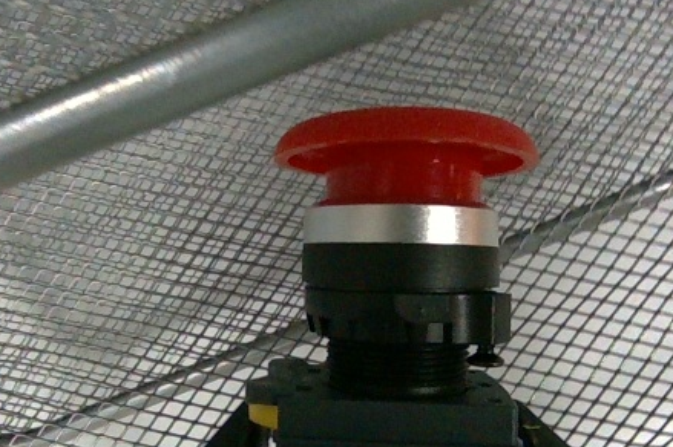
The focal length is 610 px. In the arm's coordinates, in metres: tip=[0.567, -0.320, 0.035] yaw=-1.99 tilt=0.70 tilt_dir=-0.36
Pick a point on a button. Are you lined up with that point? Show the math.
Button: at (400, 274)
Spot straight below the gripper: (373, 396)
Gap right in the picture ≈ 0.002 m
Gap up in the picture ≈ 0.015 m
Picture right, in the arm's axes = (cos(yaw), sin(yaw)) = (cos(-1.99), sin(-1.99)) = (-0.407, -0.913)
Picture up, in the arm's axes = (-sin(yaw), cos(yaw)) = (0.913, -0.407)
Move = gap right · picture right + gap up · picture up = 0.002 · (-0.407, -0.913) + 0.015 · (0.913, -0.407) = (0.013, -0.008) m
Target = tip + move = (0.567, -0.320) + (0.013, -0.008) = (0.580, -0.328) m
Distance to move = √(0.013² + (-0.008)²) = 0.015 m
Lined up (within 0.02 m)? 0.015 < 0.02, so yes
